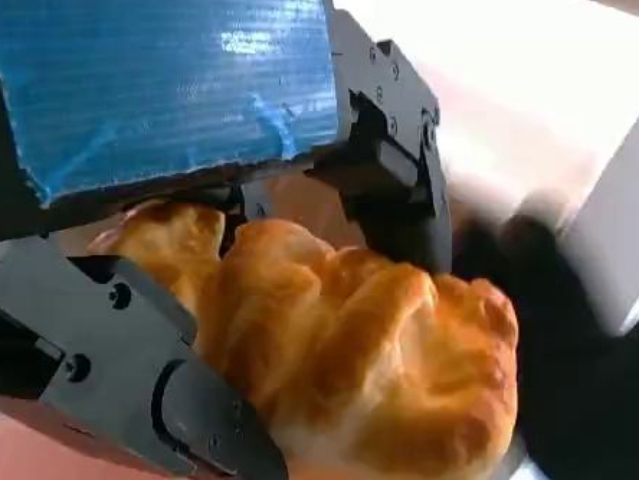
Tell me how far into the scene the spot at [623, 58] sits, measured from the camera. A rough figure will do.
1.5 m
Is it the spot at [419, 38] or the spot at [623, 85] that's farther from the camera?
the spot at [419, 38]
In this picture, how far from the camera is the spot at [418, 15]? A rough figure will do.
2.0 m
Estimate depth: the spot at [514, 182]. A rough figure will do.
1.8 m
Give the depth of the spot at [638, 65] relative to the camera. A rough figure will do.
1.5 m
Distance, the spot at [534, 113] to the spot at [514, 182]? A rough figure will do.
0.2 m
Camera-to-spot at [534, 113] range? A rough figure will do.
1.8 m
